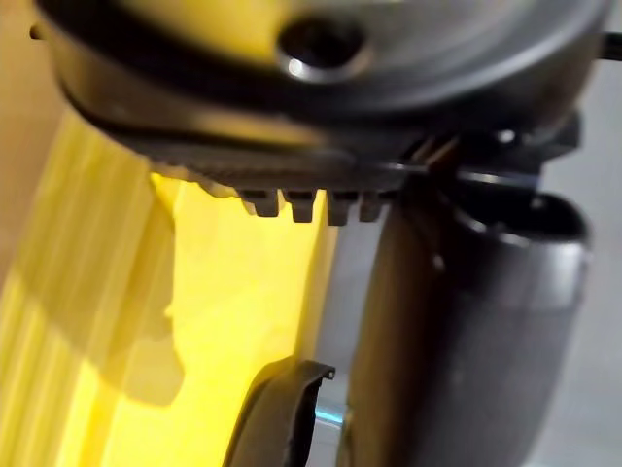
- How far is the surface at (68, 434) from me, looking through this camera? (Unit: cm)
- Estimated at 9.1 centimetres.
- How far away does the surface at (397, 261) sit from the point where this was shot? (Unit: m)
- The surface at (397, 261) sits about 0.061 metres away.
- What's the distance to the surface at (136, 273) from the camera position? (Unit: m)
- 0.102 metres or so.
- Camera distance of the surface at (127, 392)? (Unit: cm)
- Looks like 10.7 centimetres.
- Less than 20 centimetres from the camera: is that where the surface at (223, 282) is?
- Yes.
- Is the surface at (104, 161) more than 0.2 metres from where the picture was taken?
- No.
